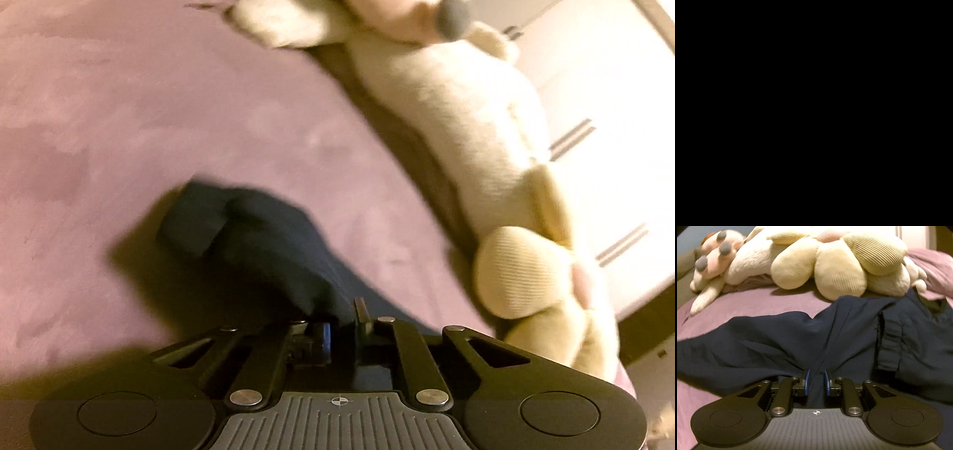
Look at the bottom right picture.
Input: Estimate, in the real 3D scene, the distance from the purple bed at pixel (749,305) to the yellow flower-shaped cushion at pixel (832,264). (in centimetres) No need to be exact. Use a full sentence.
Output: In the real scene, the purple bed at pixel (749,305) and the yellow flower-shaped cushion at pixel (832,264) are separated by 29 centimetres, point to point.
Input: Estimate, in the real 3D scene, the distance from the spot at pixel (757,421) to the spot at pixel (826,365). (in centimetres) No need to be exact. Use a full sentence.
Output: In the real scene, the spot at pixel (757,421) and the spot at pixel (826,365) are separated by 10 centimetres, point to point.
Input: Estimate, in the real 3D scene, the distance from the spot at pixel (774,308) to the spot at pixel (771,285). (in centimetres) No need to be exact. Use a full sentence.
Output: In the real scene, the spot at pixel (774,308) and the spot at pixel (771,285) are separated by 29 centimetres, point to point.
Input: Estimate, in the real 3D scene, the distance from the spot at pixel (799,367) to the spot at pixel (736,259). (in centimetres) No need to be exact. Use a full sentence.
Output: In the real scene, the spot at pixel (799,367) and the spot at pixel (736,259) are separated by 71 centimetres, point to point.
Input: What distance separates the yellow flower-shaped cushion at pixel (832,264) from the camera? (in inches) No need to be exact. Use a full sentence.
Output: The camera sees the yellow flower-shaped cushion at pixel (832,264) at a depth of 12 inches.
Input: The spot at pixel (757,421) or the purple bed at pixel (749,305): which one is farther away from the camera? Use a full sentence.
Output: When the spot at pixel (757,421) and the purple bed at pixel (749,305) are compared by camera distance, the farther is the purple bed at pixel (749,305).
